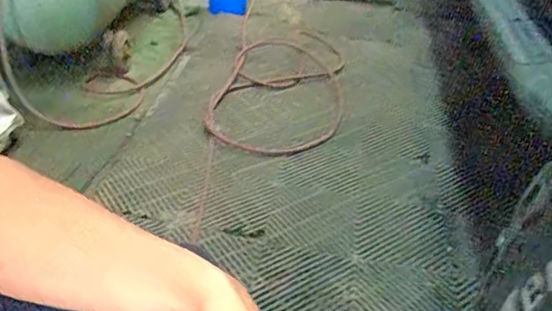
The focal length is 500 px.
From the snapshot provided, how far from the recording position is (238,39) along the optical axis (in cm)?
185.2

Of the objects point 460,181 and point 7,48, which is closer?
point 460,181

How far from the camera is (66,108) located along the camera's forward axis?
1.339 meters

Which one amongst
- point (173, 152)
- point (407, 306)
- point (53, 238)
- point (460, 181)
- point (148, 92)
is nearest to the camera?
point (53, 238)

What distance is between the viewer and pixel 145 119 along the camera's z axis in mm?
1410

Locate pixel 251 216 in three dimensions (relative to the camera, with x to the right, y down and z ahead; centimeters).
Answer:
(-5.7, 13.8, 113.1)

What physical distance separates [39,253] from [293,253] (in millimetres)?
748

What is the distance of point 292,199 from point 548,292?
2.697 feet

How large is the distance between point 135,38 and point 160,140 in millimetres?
602

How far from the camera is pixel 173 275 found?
35.3 cm

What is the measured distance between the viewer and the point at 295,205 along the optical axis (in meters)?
1.181

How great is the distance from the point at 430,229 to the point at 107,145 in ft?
2.762

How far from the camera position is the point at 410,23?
2.129 meters

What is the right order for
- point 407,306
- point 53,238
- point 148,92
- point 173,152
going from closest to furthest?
1. point 53,238
2. point 407,306
3. point 173,152
4. point 148,92

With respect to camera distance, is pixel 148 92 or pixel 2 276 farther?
pixel 148 92

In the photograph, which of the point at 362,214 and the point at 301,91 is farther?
the point at 301,91

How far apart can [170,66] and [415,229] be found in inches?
38.73

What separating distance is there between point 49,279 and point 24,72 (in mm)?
1138

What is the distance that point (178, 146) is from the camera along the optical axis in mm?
1315

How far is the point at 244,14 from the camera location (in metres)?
1.963

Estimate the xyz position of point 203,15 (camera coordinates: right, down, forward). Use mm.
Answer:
(-287, -555, 1971)

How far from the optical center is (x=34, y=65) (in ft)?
4.429

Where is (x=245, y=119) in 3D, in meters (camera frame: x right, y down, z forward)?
(-0.090, -0.107, 1.472)
